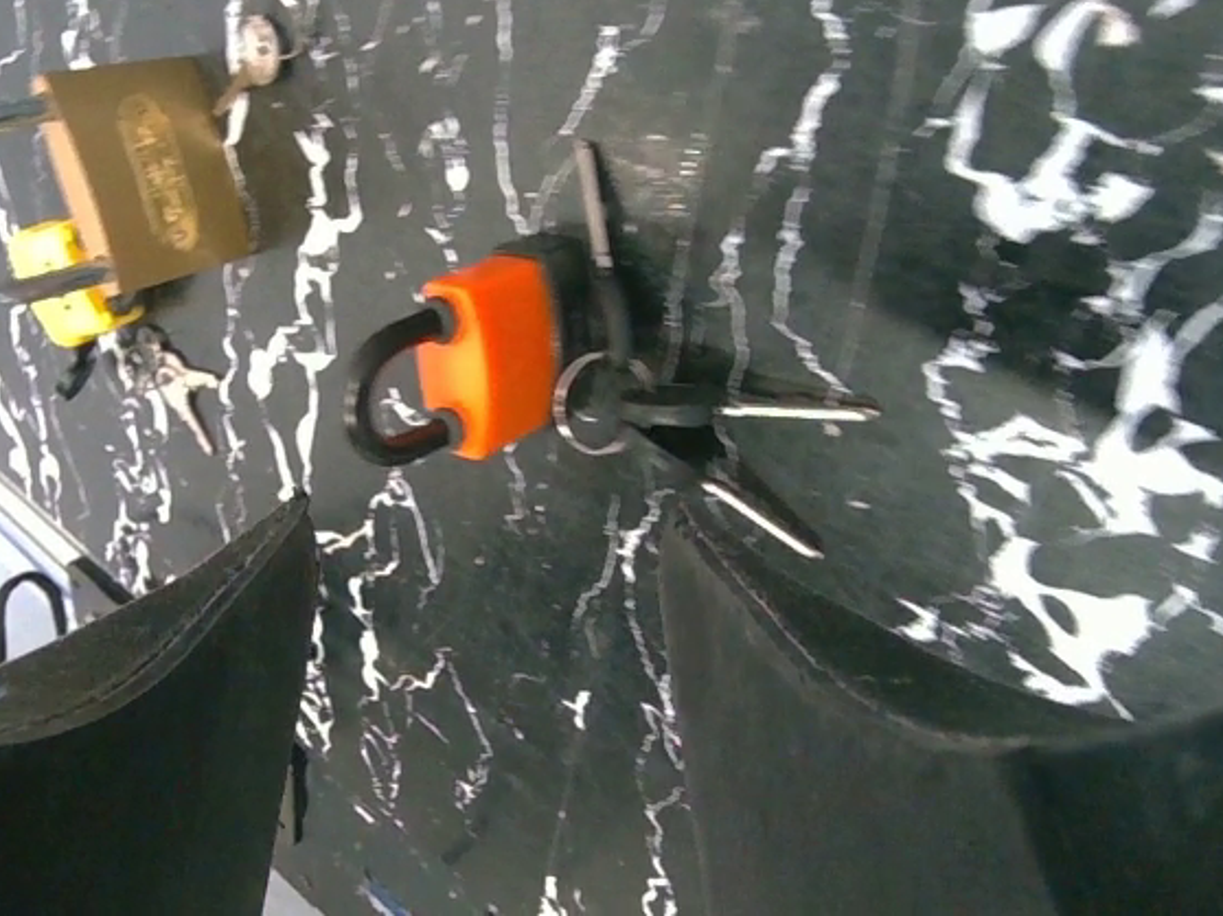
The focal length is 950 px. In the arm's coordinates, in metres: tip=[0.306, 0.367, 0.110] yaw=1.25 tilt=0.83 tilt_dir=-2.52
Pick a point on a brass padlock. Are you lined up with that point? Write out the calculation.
Brass padlock: at (119, 115)
Going straight down, the gripper lands at: (733, 349)
Offset right in the image ≈ -0.188 m
Offset up in the image ≈ 0.039 m
Image right, in the arm's axes = (cos(yaw), sin(yaw)) = (cos(1.25), sin(1.25)) = (0.315, 0.949)
Image up, in the arm's axes = (-sin(yaw), cos(yaw)) = (-0.949, 0.315)
Move = offset right · image right + offset up · image up = -0.188 · (0.315, 0.949) + 0.039 · (-0.949, 0.315) = (-0.096, -0.166) m
New position = tip + move = (0.306, 0.367) + (-0.096, -0.166) = (0.210, 0.201) m
Length of the move = √((-0.096)² + (-0.166)²) = 0.192 m
Lined up (within 0.02 m)? 0.192 ≥ 0.02, so no
